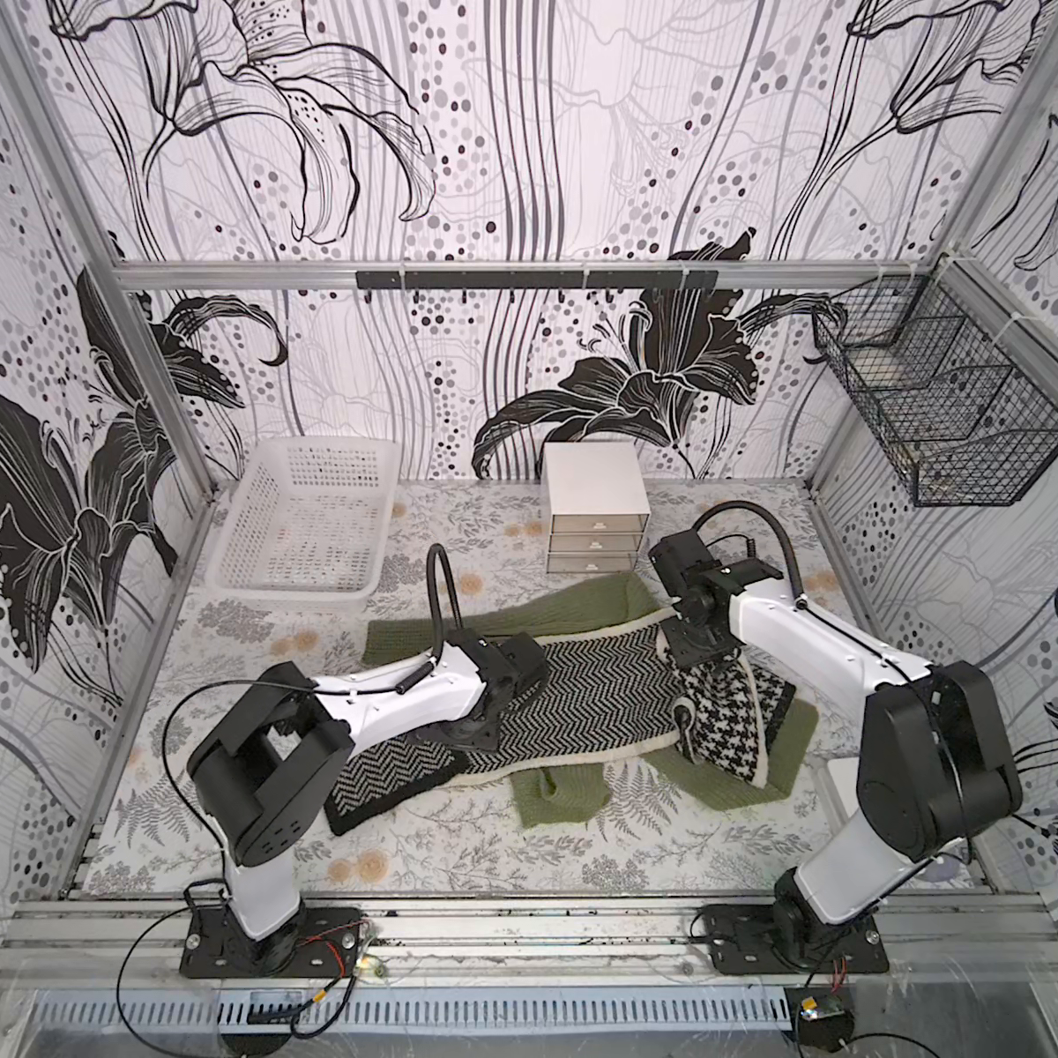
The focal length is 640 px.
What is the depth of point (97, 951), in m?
0.768
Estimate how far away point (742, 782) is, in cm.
82.9
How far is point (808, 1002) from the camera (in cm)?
72.0
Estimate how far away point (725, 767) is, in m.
0.831
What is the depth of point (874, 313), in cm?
98.0
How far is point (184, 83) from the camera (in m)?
0.764
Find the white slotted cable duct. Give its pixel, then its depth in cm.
(262, 1011), 73.9 cm
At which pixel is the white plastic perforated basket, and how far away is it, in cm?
(301, 517), 116.9 cm
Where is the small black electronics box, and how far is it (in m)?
(820, 1017), 0.722 m
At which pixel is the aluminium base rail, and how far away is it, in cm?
(913, 934), 76.4 cm
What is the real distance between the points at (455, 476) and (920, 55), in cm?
87.7
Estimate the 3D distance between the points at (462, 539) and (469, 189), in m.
0.548
